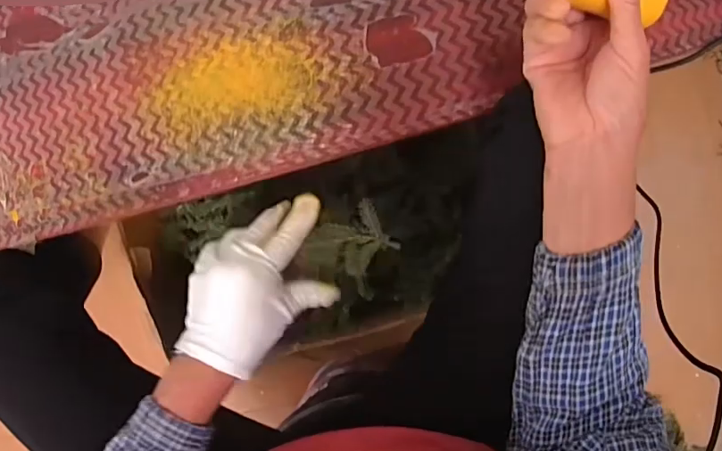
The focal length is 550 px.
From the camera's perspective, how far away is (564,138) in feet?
0.947

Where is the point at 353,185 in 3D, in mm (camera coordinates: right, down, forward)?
(-9, -45, 617)

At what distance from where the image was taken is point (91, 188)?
0.442 meters

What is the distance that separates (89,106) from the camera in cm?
43.4

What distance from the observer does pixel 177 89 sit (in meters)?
0.431

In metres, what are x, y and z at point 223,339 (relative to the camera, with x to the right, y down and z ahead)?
(-0.097, 0.084, 0.383)

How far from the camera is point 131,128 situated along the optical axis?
43.5 centimetres

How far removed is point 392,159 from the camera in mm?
602

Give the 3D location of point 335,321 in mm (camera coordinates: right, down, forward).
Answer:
(-28, 114, 648)

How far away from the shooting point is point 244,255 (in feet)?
1.333

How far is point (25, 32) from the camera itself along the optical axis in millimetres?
429

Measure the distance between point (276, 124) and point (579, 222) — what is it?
0.248 m

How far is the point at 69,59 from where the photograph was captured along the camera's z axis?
16.98 inches
